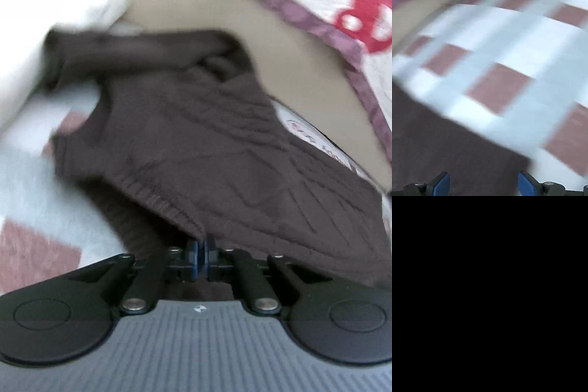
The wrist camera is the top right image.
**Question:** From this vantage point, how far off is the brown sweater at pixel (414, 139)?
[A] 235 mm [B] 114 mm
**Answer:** A

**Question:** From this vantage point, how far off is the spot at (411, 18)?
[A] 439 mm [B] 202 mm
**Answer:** A

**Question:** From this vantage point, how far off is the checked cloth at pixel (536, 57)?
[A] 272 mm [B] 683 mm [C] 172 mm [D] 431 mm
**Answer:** A

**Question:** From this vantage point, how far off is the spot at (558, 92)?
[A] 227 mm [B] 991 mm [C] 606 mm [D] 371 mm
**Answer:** A

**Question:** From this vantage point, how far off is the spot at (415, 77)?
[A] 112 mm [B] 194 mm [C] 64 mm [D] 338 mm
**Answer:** D

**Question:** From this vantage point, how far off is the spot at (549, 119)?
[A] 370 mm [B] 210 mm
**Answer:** B

